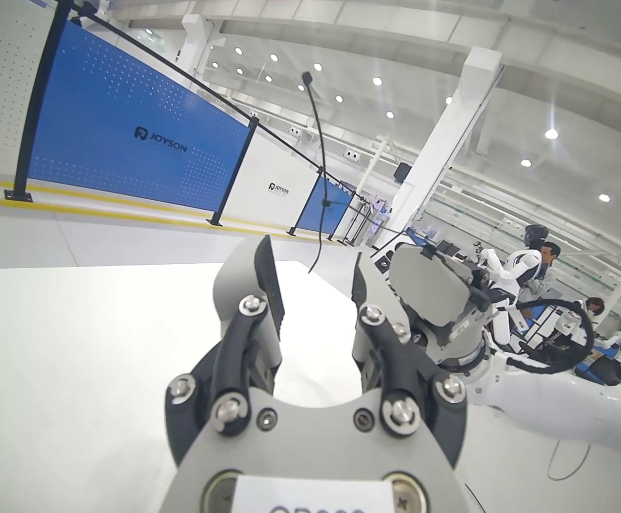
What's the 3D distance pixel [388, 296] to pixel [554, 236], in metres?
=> 6.36 m
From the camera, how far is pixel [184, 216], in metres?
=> 2.22 m
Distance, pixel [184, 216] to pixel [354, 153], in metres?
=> 4.37 m
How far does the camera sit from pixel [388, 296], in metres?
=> 0.10 m
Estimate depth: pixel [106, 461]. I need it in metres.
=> 0.17 m
